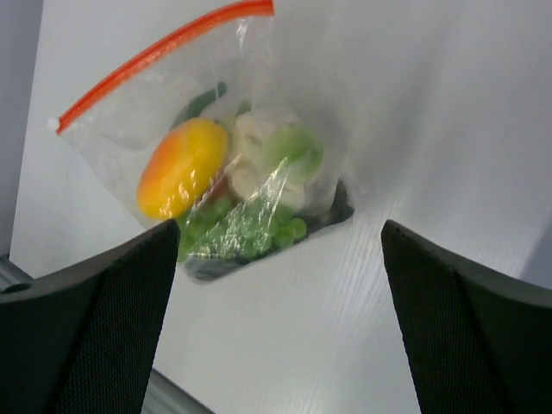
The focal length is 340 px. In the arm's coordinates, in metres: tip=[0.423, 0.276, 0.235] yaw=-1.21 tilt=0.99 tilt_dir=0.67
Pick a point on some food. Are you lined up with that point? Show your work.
Food: pixel (186, 161)
Going straight down, the gripper lands at: (367, 231)
Gap right in the image ≈ -0.136 m
Gap up in the image ≈ 0.063 m
Image right, in the arm's axes = (cos(yaw), sin(yaw)) = (cos(-1.21), sin(-1.21)) = (0.353, -0.936)
Image up, in the arm's axes = (-sin(yaw), cos(yaw)) = (0.936, 0.353)
Move = gap right · image right + gap up · image up = -0.136 · (0.353, -0.936) + 0.063 · (0.936, 0.353) = (0.011, 0.150) m
Goal = tip + move = (0.423, 0.276) + (0.011, 0.150) = (0.434, 0.426) m
Distance to move = √(0.011² + 0.150²) = 0.150 m
Lined up (within 0.02 m)? 0.150 ≥ 0.02, so no
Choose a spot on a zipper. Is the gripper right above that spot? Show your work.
Zipper: pixel (205, 23)
Going straight down, the gripper lands at: (367, 231)
Gap right in the image ≈ -0.105 m
Gap up in the image ≈ 0.173 m
Image right, in the arm's axes = (cos(yaw), sin(yaw)) = (cos(-1.21), sin(-1.21)) = (0.353, -0.936)
Image up, in the arm's axes = (-sin(yaw), cos(yaw)) = (0.936, 0.353)
Move = gap right · image right + gap up · image up = -0.105 · (0.353, -0.936) + 0.173 · (0.936, 0.353) = (0.125, 0.159) m
Goal = tip + move = (0.423, 0.276) + (0.125, 0.159) = (0.548, 0.435) m
Distance to move = √(0.125² + 0.159²) = 0.202 m
Lined up (within 0.02 m)? 0.202 ≥ 0.02, so no
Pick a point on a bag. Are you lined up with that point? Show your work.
Bag: pixel (217, 133)
Going straight down, the gripper lands at: (367, 231)
Gap right in the image ≈ -0.117 m
Gap up in the image ≈ 0.091 m
Image right, in the arm's axes = (cos(yaw), sin(yaw)) = (cos(-1.21), sin(-1.21)) = (0.353, -0.936)
Image up, in the arm's axes = (-sin(yaw), cos(yaw)) = (0.936, 0.353)
Move = gap right · image right + gap up · image up = -0.117 · (0.353, -0.936) + 0.091 · (0.936, 0.353) = (0.044, 0.142) m
Goal = tip + move = (0.423, 0.276) + (0.044, 0.142) = (0.467, 0.418) m
Distance to move = √(0.044² + 0.142²) = 0.149 m
Lined up (within 0.02 m)? 0.149 ≥ 0.02, so no
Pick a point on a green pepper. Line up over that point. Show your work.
Green pepper: pixel (202, 101)
Going straight down, the gripper lands at: (367, 231)
Gap right in the image ≈ -0.198 m
Gap up in the image ≈ 0.159 m
Image right, in the arm's axes = (cos(yaw), sin(yaw)) = (cos(-1.21), sin(-1.21)) = (0.353, -0.936)
Image up, in the arm's axes = (-sin(yaw), cos(yaw)) = (0.936, 0.353)
Move = gap right · image right + gap up · image up = -0.198 · (0.353, -0.936) + 0.159 · (0.936, 0.353) = (0.079, 0.241) m
Goal = tip + move = (0.423, 0.276) + (0.079, 0.241) = (0.502, 0.517) m
Distance to move = √(0.079² + 0.241²) = 0.254 m
Lined up to begin with (within 0.02 m)? 0.254 ≥ 0.02, so no
